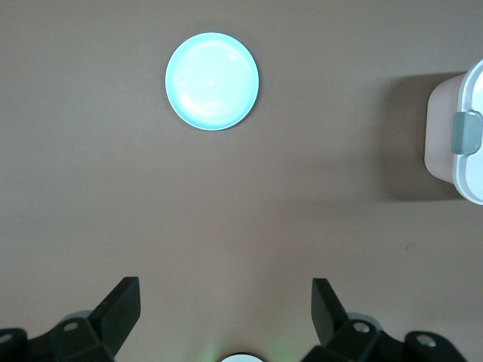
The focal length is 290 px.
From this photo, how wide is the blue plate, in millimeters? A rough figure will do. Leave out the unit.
186

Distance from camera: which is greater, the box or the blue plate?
blue plate

